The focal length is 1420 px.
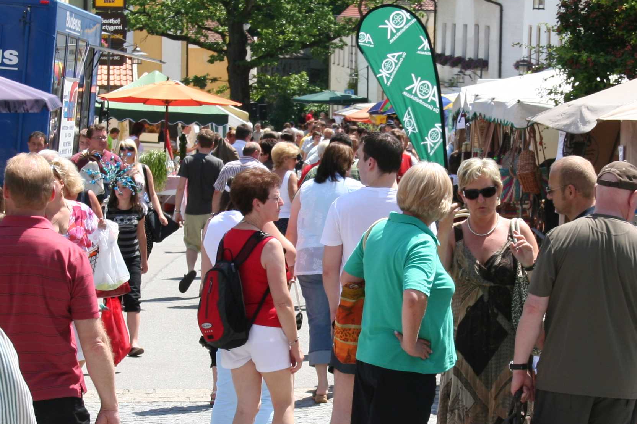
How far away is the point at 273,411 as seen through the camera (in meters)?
6.95

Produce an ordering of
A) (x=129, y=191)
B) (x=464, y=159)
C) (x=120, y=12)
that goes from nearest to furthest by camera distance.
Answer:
1. (x=129, y=191)
2. (x=464, y=159)
3. (x=120, y=12)

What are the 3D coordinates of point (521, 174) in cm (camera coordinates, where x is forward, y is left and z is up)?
(1485, -214, 40)

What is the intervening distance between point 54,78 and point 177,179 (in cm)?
919

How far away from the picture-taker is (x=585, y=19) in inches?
573

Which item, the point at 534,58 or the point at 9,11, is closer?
the point at 9,11

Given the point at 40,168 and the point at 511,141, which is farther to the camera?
the point at 511,141

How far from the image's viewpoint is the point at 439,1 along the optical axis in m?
61.2

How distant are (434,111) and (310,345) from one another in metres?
2.11

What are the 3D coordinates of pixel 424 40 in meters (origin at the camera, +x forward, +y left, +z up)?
(10.42, -0.78, 1.26)

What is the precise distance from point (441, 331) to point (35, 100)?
891 centimetres

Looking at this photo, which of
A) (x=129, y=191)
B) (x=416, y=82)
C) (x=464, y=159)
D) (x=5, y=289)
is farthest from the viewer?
(x=464, y=159)

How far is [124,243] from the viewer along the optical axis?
12.1 meters

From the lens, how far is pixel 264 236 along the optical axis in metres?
6.79

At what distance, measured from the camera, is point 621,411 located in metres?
5.34

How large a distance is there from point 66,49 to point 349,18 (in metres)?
36.8

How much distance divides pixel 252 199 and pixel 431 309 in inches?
52.9

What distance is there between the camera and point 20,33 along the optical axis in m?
17.2

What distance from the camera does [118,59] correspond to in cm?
4218

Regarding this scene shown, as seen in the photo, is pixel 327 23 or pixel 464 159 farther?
pixel 327 23

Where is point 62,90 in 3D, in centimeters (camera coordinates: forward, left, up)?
(1837, 328, 156)

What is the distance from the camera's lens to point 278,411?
6.90m

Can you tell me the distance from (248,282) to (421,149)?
12.6 feet
